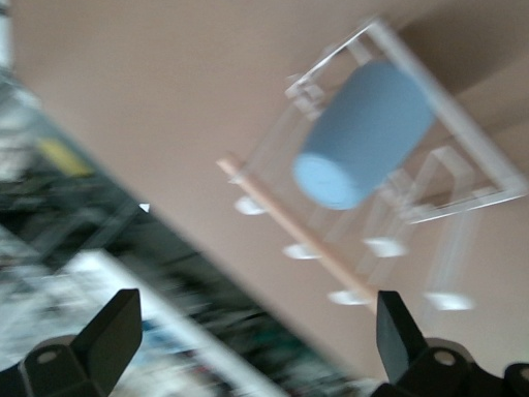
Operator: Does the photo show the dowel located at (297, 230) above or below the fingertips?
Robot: Above.
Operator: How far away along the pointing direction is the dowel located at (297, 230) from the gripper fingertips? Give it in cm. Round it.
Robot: 15 cm.
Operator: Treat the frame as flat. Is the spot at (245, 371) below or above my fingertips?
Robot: Below.
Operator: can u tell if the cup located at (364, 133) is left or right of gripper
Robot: Right.
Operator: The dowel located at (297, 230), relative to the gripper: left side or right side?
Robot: Right.
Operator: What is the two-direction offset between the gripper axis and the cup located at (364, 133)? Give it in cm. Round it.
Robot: Right 6 cm / up 7 cm.
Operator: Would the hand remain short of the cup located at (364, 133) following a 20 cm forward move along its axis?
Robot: No.
